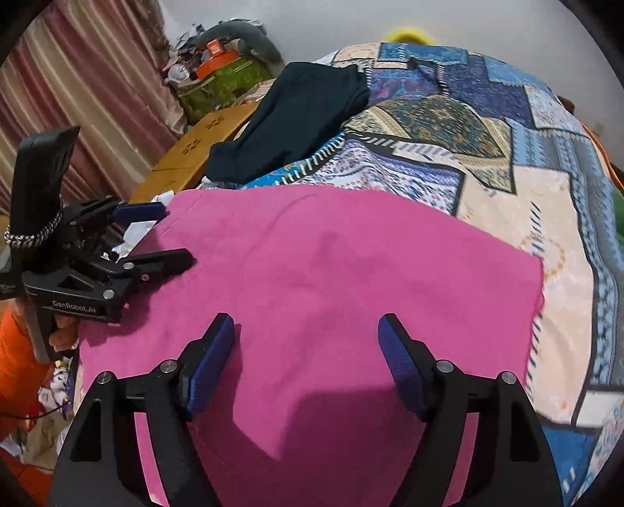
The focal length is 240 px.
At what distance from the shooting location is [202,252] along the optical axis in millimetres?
160

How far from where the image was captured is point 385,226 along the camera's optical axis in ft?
0.49

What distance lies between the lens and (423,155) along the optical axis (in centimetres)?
21.8

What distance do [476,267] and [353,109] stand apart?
0.32 meters

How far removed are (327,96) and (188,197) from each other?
296 mm

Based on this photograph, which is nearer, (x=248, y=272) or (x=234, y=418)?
(x=234, y=418)

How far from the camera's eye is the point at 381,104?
29.3 centimetres

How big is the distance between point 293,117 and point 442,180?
0.26 meters

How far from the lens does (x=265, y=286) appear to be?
0.13m

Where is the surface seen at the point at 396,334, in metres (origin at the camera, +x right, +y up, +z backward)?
(0.037, -0.030, -0.089)

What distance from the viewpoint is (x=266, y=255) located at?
0.15 meters

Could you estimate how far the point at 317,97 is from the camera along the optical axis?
0.35 metres

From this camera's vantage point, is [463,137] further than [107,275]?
Yes

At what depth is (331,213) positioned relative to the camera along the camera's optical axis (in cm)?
16.2

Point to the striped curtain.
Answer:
(78, 98)

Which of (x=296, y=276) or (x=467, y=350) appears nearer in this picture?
(x=467, y=350)

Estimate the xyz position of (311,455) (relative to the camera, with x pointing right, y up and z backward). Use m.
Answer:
(0.003, -0.080, -0.075)

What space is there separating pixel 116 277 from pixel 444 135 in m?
0.34
